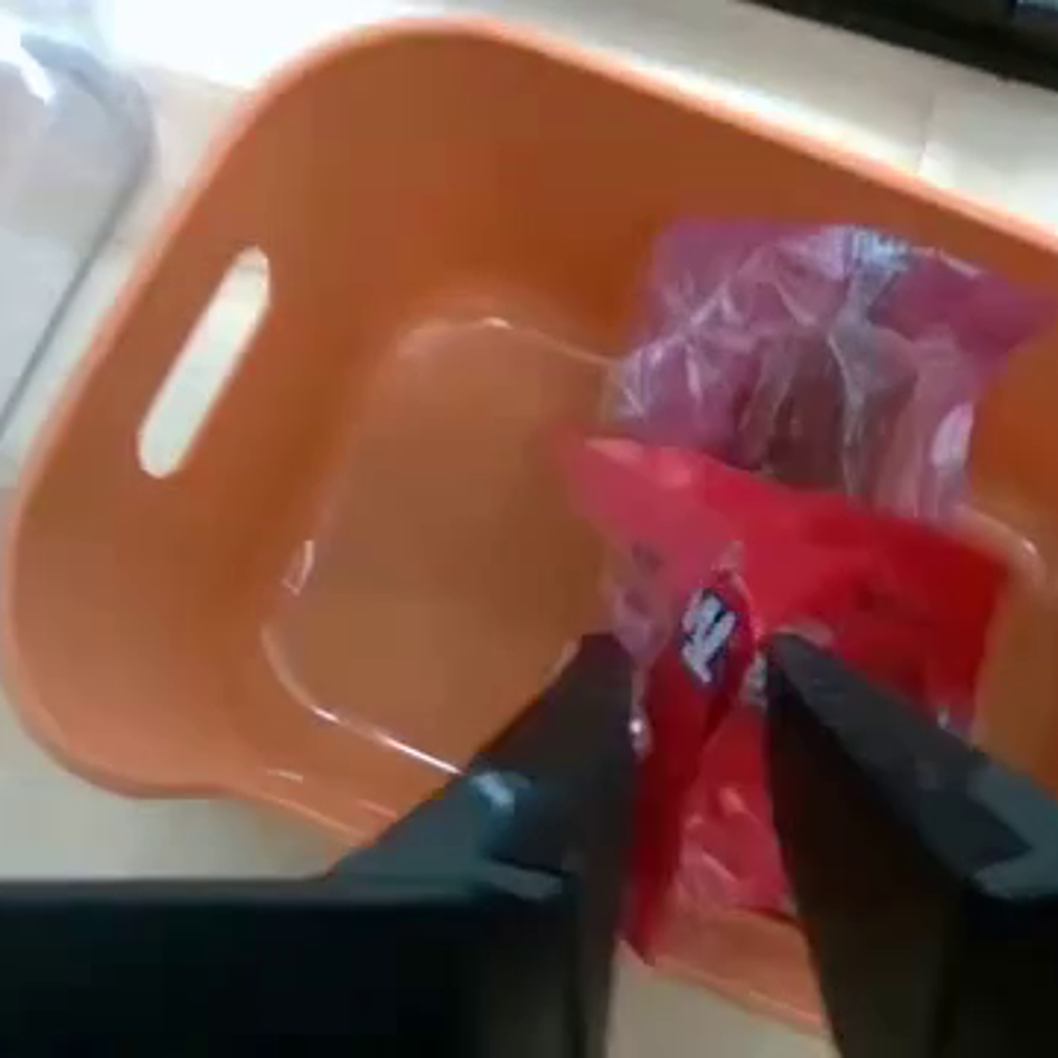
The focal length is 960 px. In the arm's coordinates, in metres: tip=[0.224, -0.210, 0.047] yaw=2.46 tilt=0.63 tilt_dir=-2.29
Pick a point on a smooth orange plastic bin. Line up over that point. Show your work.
Smooth orange plastic bin: pixel (324, 662)
Spot straight below the gripper: (718, 684)
Gap right in the image ≈ -0.060 m
Gap up in the image ≈ 0.008 m
Image right, in the arm's axes = (cos(yaw), sin(yaw)) = (cos(2.46), sin(2.46)) = (-0.777, 0.630)
Image up, in the arm's axes = (-sin(yaw), cos(yaw)) = (-0.630, -0.777)
Move = gap right × image right + gap up × image up = -0.060 × (-0.777, 0.630) + 0.008 × (-0.630, -0.777) = (0.042, -0.044) m
New position = tip + move = (0.224, -0.210) + (0.042, -0.044) = (0.266, -0.254) m
Distance to move = √(0.042² + (-0.044)²) = 0.061 m
Lined up already (within 0.02 m)? 0.061 ≥ 0.02, so no
